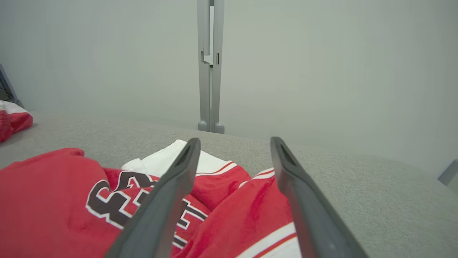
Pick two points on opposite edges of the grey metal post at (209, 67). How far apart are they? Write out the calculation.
Real span ≈ 8.1 cm
Endpoints: (198, 67), (221, 67)
Span in pixels = 221 − 198 = 23 px
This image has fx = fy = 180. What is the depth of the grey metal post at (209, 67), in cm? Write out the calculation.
Depth = focal length × real span ÷ span in pixels = 180 × 8.1 ÷ 23 = 63.4 cm
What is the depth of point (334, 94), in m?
0.590
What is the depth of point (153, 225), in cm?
5.9
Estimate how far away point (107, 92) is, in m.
0.738
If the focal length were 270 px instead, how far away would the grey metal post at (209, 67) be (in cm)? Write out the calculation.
Depth = focal length × real span ÷ span in pixels = 270 × 8.1 ÷ 23 = 95.1 cm
